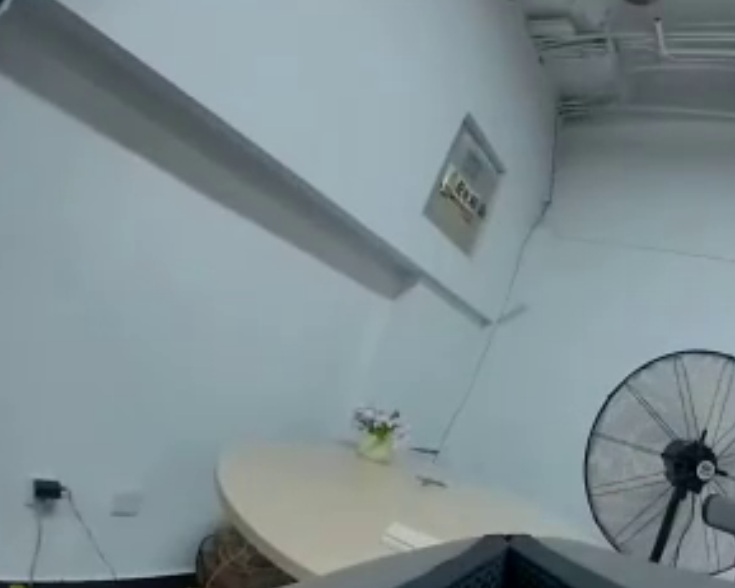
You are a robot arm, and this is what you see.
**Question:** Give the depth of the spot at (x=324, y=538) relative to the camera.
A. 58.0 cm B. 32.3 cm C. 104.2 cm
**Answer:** A

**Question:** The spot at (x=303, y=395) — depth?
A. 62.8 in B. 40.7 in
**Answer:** A

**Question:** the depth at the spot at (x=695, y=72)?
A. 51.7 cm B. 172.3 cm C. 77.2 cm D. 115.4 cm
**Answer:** B

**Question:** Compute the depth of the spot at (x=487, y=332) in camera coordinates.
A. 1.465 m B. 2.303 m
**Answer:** B

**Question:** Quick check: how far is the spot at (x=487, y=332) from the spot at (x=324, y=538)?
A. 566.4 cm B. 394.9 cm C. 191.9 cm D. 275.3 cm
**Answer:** C

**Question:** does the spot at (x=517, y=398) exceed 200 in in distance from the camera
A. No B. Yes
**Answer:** A

